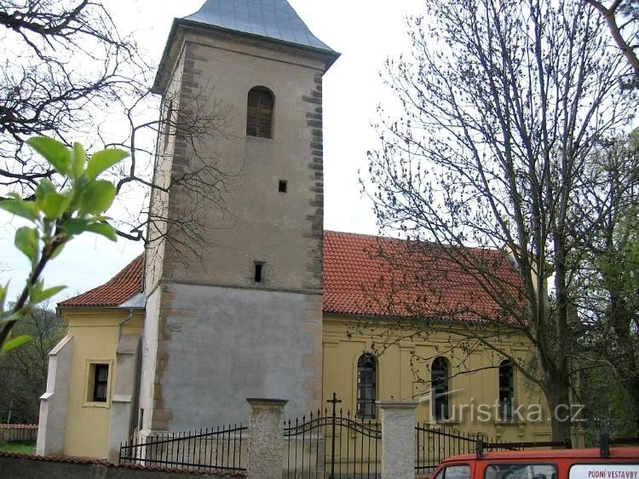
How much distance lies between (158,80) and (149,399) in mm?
7140

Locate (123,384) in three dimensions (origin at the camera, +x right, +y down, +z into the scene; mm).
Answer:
(-4867, 3616, 16891)

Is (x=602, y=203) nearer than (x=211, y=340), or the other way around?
(x=602, y=203)

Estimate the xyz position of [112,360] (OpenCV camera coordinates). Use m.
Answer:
(-5.64, 3.32, 18.53)

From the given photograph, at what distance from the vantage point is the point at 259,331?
1585 cm

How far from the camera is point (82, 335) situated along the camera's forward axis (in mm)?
18969

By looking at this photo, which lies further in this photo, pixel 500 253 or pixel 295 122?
pixel 295 122

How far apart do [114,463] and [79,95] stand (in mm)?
6599

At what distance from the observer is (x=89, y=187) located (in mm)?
1502

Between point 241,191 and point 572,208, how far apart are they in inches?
304

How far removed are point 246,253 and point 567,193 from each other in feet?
25.1

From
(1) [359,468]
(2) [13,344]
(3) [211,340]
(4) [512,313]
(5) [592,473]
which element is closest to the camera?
(2) [13,344]

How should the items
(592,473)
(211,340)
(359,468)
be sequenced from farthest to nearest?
(359,468)
(211,340)
(592,473)

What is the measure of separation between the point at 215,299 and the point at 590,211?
8.27 metres

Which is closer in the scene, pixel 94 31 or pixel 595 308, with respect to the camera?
pixel 94 31

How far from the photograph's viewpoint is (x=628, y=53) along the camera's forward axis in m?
9.79

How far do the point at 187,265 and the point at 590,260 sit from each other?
8.61m

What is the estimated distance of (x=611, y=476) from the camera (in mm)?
6750

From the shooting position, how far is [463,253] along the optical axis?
12.4 metres

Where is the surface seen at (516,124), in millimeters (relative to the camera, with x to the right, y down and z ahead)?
(3447, -2003, 11859)

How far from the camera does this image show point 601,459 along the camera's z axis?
6.89 m

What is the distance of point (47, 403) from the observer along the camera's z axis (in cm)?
1792

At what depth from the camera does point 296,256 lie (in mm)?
16578
